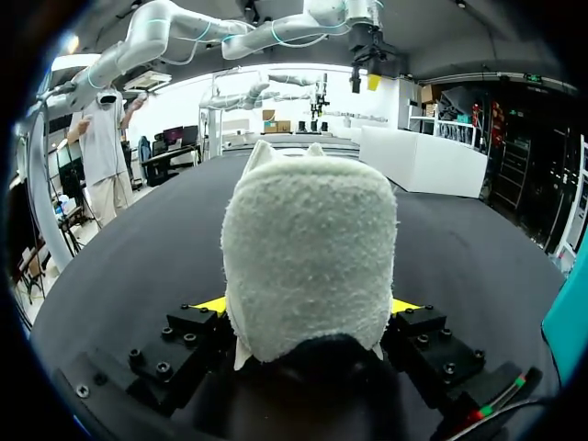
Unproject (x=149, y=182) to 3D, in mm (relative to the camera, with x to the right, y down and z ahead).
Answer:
(-2498, -689, 2224)

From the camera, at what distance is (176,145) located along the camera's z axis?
12.608 ft

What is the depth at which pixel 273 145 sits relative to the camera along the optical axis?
3.901ft

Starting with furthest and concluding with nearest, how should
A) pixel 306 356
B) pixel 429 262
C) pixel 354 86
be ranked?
1. pixel 354 86
2. pixel 429 262
3. pixel 306 356

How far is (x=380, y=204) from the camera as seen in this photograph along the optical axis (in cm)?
6.1

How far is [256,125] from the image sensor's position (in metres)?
3.85

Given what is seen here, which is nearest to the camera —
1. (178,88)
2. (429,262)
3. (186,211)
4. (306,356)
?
(306,356)

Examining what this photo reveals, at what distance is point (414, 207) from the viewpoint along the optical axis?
0.33 metres

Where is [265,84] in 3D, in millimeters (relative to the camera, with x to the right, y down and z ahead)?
(-313, -1039, 1108)

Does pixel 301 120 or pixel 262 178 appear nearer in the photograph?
pixel 262 178

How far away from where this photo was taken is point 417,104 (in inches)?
140.00

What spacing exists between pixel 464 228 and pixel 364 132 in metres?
0.51

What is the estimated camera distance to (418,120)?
11.964 ft

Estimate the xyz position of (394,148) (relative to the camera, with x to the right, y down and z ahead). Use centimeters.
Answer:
(22.6, -20.3, 43.9)

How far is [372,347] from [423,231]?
239 millimetres

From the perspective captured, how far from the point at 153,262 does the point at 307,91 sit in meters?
2.32

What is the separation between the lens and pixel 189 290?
0.14 m

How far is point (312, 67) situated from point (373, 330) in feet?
16.60

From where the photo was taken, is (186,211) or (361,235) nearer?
(361,235)

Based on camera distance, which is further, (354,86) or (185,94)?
(185,94)

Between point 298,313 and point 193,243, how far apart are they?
0.21 meters

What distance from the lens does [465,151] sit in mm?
345

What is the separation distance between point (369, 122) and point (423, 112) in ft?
5.59
